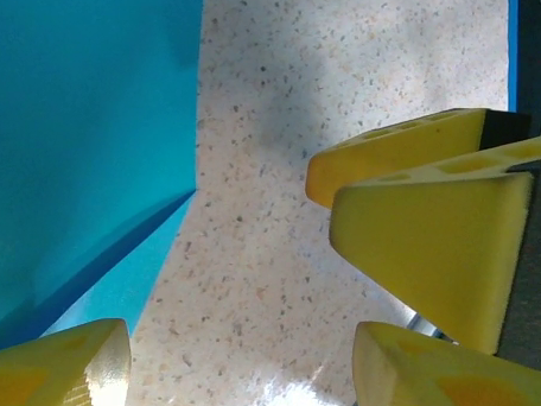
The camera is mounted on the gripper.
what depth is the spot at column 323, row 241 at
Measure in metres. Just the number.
0.222
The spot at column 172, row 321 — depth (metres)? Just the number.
0.153
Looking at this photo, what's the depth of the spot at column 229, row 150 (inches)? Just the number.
6.4
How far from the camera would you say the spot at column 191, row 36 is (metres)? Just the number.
0.141
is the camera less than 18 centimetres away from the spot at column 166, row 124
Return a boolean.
True
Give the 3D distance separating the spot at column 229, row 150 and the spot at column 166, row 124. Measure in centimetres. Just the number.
3.1
